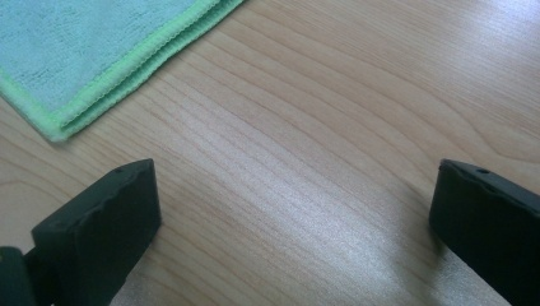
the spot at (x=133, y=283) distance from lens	87 millimeters
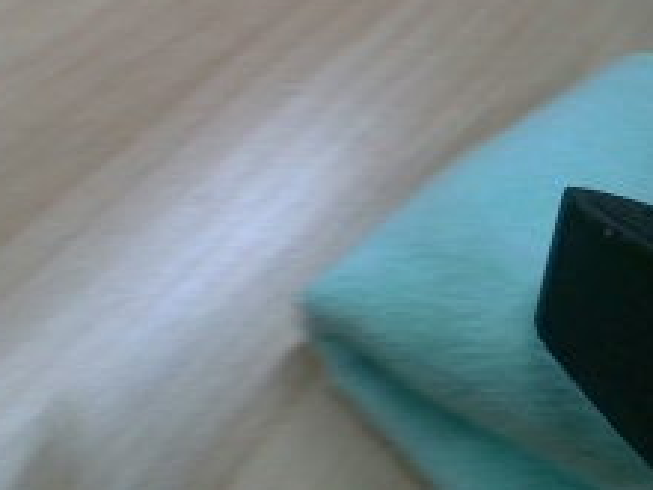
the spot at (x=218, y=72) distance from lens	180 millimeters
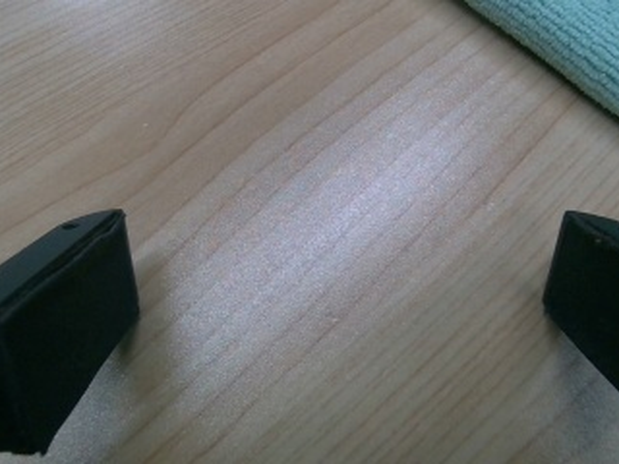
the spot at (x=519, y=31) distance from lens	124 millimeters
